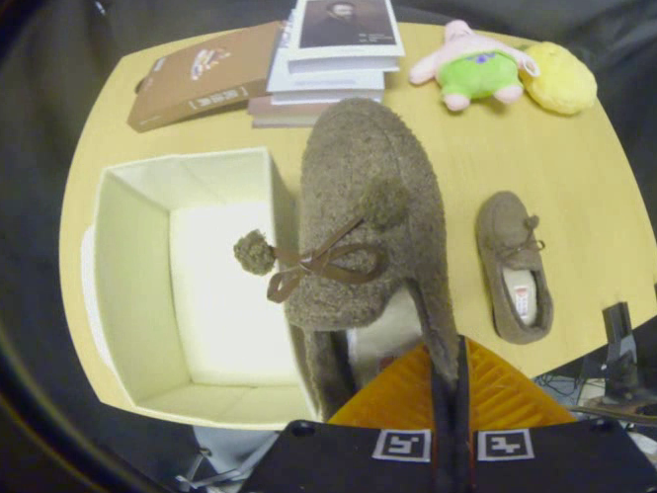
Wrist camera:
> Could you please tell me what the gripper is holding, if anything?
A brown fuzzy slipper-style shoe
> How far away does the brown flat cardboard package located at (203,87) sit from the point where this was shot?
426 millimeters
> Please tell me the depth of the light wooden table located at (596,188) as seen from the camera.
438 millimeters
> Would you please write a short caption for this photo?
A gripper's view of a wooden table with a pair of brown shoes, an open cream bin, books and plush toys.
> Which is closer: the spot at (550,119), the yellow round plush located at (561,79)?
The yellow round plush located at (561,79)
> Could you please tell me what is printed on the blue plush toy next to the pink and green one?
The plush toy next to the pink and green one is actually yellow, not blue, and no print is visible on it.
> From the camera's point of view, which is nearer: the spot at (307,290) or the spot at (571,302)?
The spot at (307,290)
